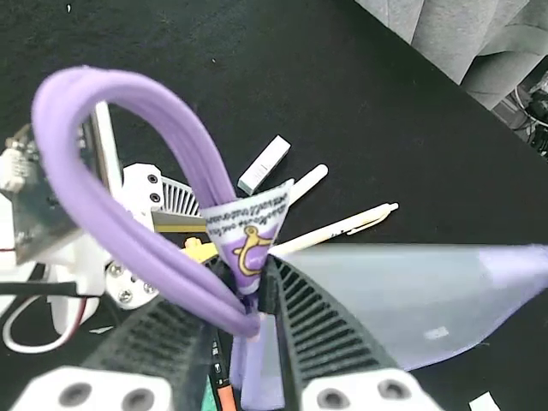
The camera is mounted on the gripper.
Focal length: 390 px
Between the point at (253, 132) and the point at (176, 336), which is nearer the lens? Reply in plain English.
The point at (176, 336) is nearer.

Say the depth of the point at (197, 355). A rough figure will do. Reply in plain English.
I'd say 0.09 meters.

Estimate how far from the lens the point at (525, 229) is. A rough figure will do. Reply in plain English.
Depth: 0.39 meters.

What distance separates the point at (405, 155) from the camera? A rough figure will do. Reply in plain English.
The point at (405, 155) sits about 0.39 meters away.

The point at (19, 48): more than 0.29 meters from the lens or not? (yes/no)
yes

